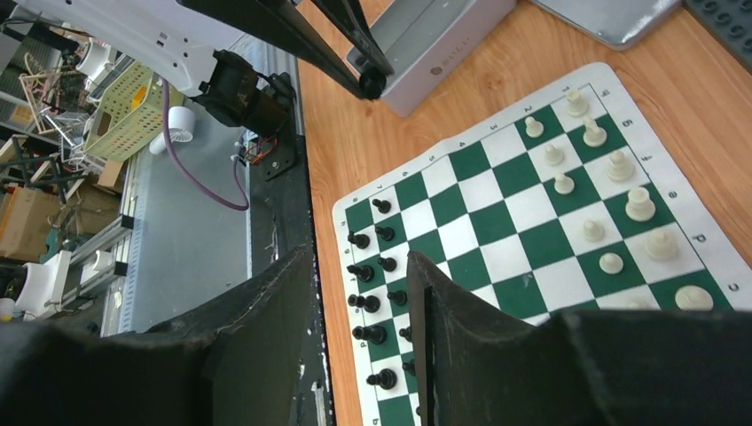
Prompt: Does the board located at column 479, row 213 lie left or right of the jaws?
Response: The board located at column 479, row 213 lies to the gripper's right.

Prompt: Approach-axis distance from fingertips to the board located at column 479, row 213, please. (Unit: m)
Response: Moving straight along its axis, the tool tip reaches the level of the board located at column 479, row 213 after 0.159 m.

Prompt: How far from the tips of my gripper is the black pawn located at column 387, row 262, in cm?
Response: The separation between the fingertips and the black pawn located at column 387, row 262 measures 26.9 cm.

